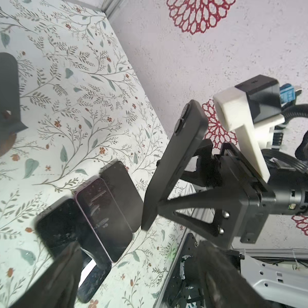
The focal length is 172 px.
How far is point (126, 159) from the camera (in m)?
0.44
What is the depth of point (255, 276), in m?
0.34
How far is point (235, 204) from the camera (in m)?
0.15
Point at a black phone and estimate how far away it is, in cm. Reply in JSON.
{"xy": [188, 128], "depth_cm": 16.3}
